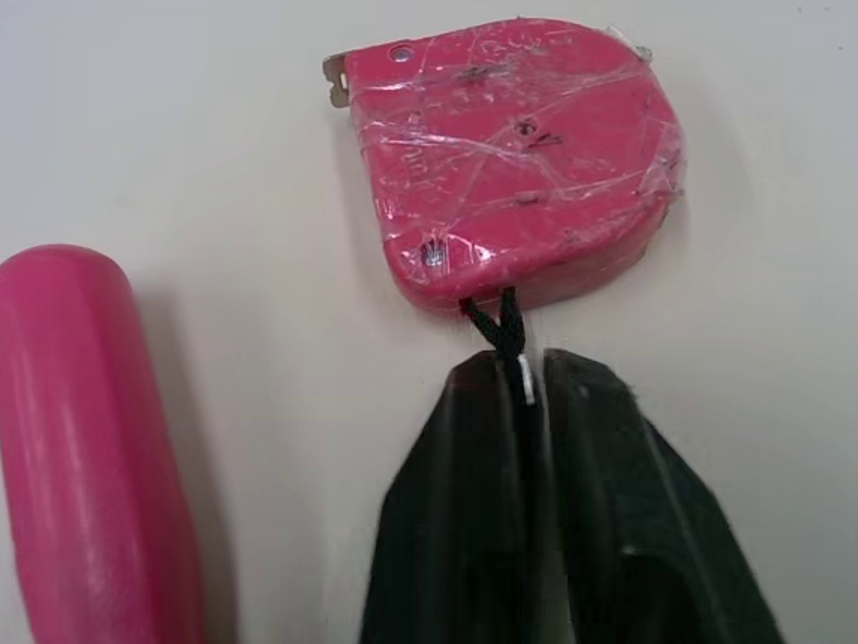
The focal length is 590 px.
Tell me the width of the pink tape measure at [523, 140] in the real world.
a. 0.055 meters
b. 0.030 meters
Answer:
a. 0.055 meters
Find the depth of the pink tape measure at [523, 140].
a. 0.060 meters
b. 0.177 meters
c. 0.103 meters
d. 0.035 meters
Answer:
c. 0.103 meters
